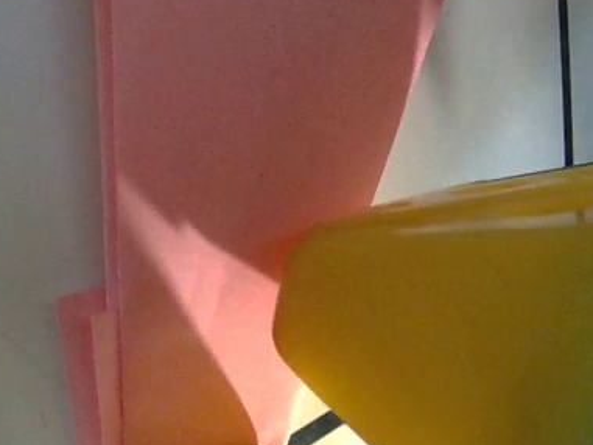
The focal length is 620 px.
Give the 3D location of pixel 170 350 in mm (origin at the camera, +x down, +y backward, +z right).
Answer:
(17, -80, -17)

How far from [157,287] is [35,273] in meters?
0.01

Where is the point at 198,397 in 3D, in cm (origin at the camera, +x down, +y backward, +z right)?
(2.4, -8.3, -1.4)

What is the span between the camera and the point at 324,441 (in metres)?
0.10

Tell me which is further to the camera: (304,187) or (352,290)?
(304,187)

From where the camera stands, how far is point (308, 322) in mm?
73

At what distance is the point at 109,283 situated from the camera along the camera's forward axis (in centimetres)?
7.5

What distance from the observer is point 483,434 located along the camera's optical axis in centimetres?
5.7

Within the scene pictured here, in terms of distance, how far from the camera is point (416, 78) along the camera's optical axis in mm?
108

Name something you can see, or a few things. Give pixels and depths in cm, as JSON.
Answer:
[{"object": "pink paper", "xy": [251, 83], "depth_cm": 8.3}]

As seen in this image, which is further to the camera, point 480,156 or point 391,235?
point 480,156

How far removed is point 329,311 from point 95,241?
0.03m

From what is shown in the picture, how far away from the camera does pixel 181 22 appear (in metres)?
0.08

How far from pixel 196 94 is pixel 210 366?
0.120 feet

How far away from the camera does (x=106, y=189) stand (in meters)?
0.07

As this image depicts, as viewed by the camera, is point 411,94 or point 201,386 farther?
point 411,94

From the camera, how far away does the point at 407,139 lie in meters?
0.11
